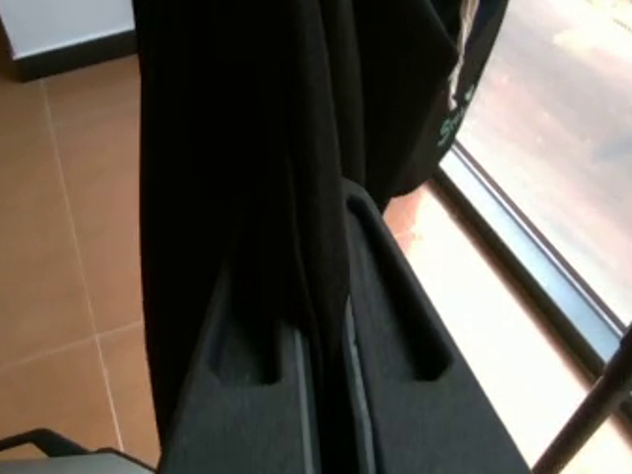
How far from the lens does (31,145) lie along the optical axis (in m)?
1.676

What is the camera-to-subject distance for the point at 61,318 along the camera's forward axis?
130.8 centimetres

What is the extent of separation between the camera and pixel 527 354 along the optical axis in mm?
1310

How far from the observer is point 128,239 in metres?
1.466

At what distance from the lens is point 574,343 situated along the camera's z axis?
1311mm

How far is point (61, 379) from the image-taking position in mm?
1215

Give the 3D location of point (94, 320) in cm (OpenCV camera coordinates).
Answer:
(-48.9, 18.5, 131.1)

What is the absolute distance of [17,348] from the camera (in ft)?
4.105

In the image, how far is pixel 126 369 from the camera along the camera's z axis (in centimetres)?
123.9

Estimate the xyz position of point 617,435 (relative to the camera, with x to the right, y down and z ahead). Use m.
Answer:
(0.571, 0.377, 1.217)

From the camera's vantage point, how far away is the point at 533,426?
1.213 meters

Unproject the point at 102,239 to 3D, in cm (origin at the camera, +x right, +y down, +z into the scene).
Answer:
(-52.8, 0.7, 146.3)

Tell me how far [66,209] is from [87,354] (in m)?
0.448

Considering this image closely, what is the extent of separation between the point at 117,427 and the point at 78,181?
0.723 m
